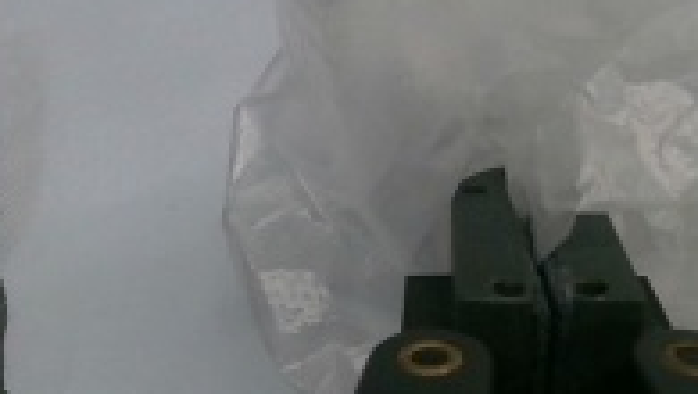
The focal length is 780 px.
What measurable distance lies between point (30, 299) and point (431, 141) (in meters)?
0.067

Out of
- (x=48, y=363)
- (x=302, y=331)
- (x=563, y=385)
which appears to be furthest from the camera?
(x=48, y=363)

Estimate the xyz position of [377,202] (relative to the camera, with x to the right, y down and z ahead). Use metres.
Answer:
(0.004, 0.001, 0.103)

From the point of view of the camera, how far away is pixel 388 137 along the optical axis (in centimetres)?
10.2

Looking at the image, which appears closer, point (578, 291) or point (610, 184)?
point (578, 291)

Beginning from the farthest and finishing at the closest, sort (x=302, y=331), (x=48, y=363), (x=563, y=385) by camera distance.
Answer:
1. (x=48, y=363)
2. (x=302, y=331)
3. (x=563, y=385)

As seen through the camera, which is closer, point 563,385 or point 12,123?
point 563,385

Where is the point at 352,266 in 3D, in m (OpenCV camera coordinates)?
(0.001, 0.009, 0.101)

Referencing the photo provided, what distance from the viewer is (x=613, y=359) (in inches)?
2.88

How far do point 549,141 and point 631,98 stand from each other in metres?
0.019

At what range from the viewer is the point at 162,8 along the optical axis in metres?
0.141

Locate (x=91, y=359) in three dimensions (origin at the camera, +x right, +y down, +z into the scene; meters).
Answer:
(-0.037, 0.024, 0.119)

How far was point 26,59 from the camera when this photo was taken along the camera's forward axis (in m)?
0.140

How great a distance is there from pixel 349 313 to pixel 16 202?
63mm

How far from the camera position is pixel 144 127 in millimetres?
132

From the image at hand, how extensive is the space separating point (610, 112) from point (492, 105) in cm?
1.8

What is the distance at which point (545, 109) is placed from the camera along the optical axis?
101mm

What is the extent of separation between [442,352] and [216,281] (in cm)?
5.5

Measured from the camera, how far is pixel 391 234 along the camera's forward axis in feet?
0.333

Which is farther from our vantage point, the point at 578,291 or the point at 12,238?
the point at 12,238

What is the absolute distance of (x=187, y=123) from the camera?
0.431 feet

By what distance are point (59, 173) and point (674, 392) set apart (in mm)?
102

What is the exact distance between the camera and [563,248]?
0.275 ft
